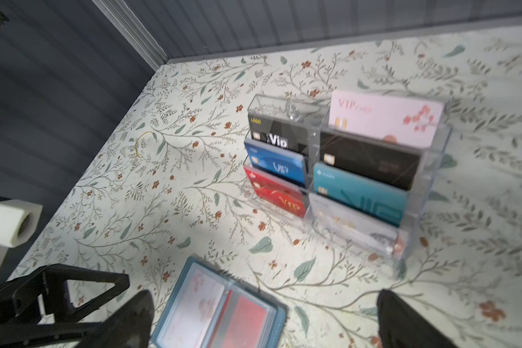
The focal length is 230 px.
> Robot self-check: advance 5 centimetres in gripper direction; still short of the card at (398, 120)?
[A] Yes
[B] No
A
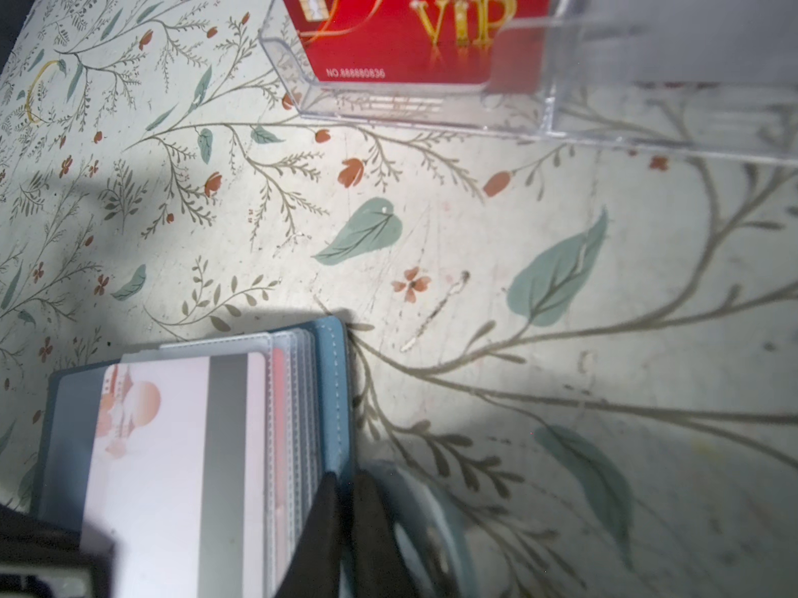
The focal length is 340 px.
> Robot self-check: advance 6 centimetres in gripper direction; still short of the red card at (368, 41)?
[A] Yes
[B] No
A
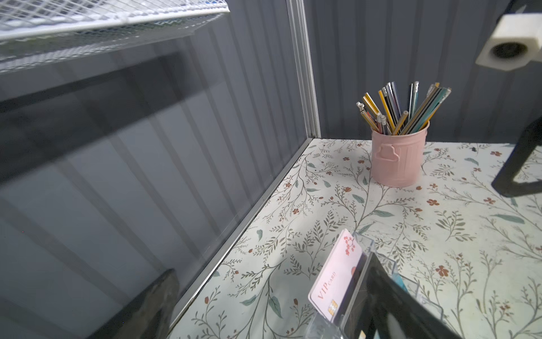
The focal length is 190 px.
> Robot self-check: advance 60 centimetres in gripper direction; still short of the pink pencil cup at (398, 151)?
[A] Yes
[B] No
B
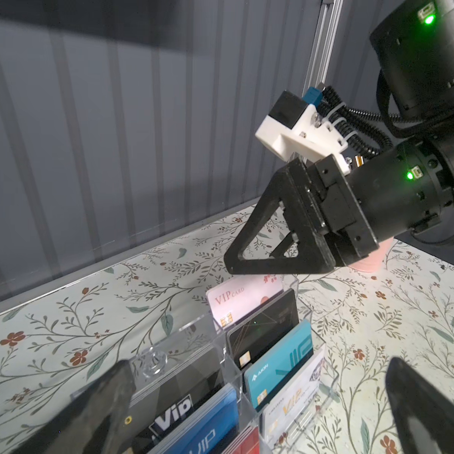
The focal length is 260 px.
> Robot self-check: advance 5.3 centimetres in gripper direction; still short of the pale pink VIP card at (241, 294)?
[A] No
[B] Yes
B
